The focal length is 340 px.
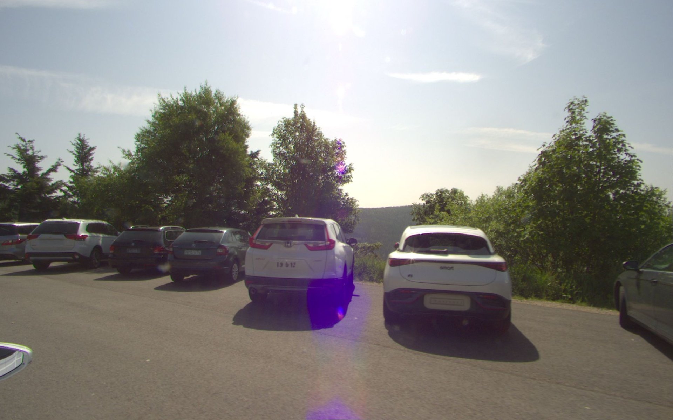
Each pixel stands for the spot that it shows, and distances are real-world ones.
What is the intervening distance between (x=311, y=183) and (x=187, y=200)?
733 cm

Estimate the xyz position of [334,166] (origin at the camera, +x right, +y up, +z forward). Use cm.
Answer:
(-15, 276, 1956)

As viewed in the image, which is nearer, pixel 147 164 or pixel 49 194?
pixel 147 164

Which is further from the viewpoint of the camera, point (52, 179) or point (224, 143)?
point (52, 179)

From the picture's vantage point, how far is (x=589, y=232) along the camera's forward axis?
8.98 metres

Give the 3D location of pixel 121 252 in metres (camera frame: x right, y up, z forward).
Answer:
(-6.25, -1.00, 9.98)

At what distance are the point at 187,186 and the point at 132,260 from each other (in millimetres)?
11277

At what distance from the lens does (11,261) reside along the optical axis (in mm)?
13864

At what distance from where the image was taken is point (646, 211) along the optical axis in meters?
8.87

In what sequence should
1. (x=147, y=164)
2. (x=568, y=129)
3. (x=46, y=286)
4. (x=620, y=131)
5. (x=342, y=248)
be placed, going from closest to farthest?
(x=342, y=248) → (x=46, y=286) → (x=620, y=131) → (x=568, y=129) → (x=147, y=164)

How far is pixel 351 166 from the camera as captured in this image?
1983 cm

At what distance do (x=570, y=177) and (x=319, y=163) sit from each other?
13.4m

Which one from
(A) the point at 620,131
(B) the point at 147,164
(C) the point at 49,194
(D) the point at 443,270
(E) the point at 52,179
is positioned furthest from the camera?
(C) the point at 49,194

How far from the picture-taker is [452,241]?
508cm

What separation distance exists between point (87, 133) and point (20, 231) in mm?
19040

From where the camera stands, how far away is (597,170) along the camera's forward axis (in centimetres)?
982

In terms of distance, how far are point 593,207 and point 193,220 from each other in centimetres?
1587

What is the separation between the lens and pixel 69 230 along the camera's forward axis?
1132cm

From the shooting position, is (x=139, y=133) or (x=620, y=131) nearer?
(x=620, y=131)

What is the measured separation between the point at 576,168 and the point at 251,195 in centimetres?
1760

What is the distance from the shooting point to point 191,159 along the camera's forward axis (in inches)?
742

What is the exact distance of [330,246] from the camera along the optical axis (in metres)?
6.08

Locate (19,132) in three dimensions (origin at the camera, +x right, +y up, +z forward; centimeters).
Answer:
(-2457, 623, 2665)
